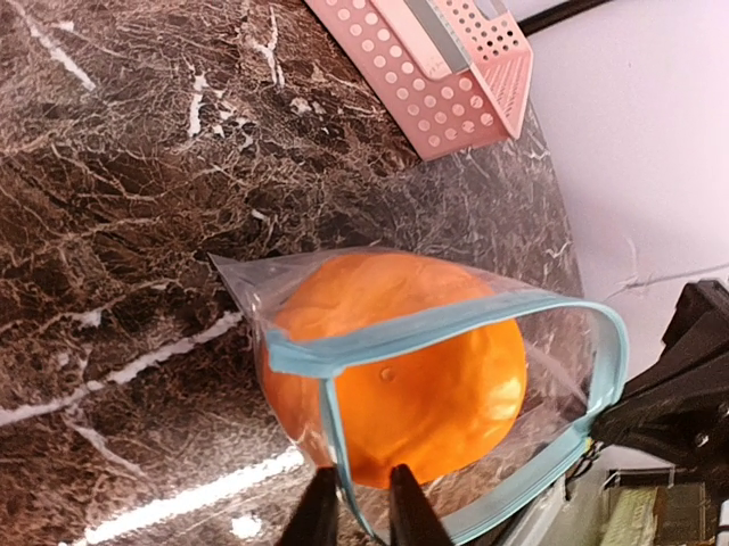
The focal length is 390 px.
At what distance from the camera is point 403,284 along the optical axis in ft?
0.377

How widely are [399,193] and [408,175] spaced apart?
23 millimetres

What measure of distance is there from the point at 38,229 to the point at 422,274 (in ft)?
0.462

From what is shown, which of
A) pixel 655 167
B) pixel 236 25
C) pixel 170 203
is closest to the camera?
pixel 170 203

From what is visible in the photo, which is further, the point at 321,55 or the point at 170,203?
the point at 321,55

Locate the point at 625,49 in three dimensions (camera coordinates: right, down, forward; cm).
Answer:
(55.6, -46.1, 57.4)

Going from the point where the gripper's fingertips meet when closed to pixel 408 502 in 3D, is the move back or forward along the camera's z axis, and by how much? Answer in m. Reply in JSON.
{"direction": "back", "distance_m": 0.021}

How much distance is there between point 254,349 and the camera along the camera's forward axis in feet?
0.552

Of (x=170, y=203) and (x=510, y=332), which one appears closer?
(x=510, y=332)

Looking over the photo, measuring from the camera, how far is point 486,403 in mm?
99

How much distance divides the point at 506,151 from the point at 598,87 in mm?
411

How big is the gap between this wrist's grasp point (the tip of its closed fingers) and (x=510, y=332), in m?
0.058

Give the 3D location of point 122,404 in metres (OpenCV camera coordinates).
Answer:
(-0.088, 0.050, 0.125)

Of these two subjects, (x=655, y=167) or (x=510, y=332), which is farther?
(x=655, y=167)

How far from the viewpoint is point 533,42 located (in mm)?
711

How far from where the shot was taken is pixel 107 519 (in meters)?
0.108

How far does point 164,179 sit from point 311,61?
0.141 m

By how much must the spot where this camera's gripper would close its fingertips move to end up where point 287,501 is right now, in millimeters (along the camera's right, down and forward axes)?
(-35, 55, 72)

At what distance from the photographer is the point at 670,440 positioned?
0.124 m

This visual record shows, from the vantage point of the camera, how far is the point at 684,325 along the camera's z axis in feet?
0.491

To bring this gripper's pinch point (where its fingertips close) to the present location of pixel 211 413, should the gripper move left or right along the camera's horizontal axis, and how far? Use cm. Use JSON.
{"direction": "left", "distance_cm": 6.3}

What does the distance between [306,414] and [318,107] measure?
0.191 meters

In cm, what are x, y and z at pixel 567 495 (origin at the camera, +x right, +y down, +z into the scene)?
(30.4, 31.6, 43.9)

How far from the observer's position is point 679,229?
0.556 metres

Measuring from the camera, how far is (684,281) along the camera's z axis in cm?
55.7

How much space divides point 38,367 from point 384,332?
123 millimetres

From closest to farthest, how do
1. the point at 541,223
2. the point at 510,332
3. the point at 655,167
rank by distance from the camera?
the point at 510,332, the point at 541,223, the point at 655,167
